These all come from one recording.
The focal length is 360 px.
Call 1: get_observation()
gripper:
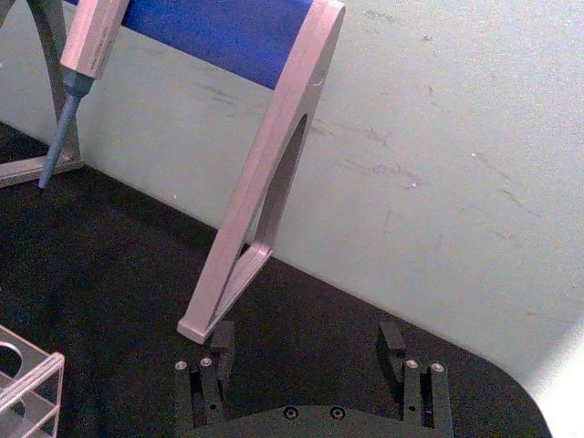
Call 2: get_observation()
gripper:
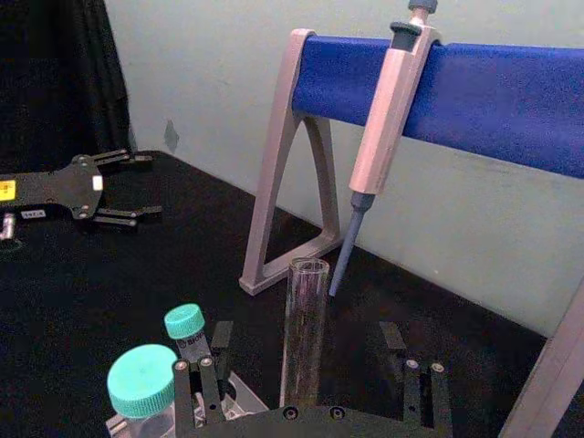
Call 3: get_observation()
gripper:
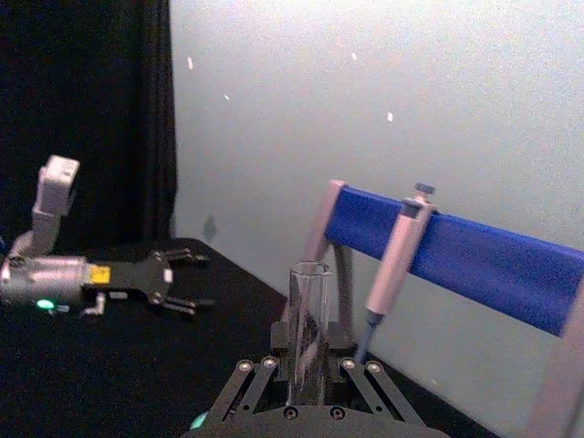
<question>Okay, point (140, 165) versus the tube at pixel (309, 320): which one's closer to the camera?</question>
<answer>Closer: the tube at pixel (309, 320)</answer>
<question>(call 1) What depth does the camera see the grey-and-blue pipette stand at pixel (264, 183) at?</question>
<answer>The camera is 26.8 centimetres from the grey-and-blue pipette stand at pixel (264, 183).</answer>
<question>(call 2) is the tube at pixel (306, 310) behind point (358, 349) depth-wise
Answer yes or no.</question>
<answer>No.</answer>
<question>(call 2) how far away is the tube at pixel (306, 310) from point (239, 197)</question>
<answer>Around 49.8 centimetres, point to point.</answer>
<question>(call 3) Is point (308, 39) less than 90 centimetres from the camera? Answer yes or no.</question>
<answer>Yes.</answer>
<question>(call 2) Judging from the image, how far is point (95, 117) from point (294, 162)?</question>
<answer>59.8 centimetres or so.</answer>
